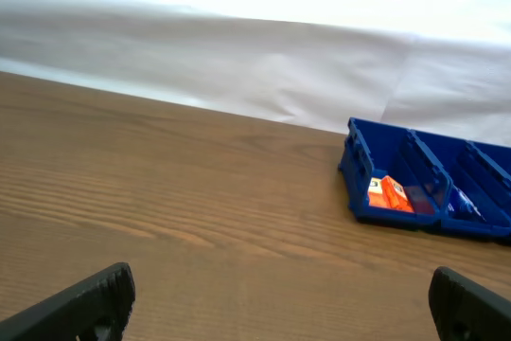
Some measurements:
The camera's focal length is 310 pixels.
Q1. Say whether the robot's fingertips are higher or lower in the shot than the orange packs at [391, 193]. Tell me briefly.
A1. The robot's fingertips are lower in the shot.

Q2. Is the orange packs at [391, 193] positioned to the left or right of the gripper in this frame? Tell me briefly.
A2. Right, no doubt.

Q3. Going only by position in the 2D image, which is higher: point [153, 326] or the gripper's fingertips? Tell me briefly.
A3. In the 2D image, the gripper's fingertips appear higher than point [153, 326].

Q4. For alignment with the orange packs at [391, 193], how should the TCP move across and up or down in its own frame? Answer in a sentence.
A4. It's 13.6cm right and 13.4cm down.

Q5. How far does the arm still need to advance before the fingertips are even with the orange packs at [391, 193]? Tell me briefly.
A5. Around 29.0cm to go.

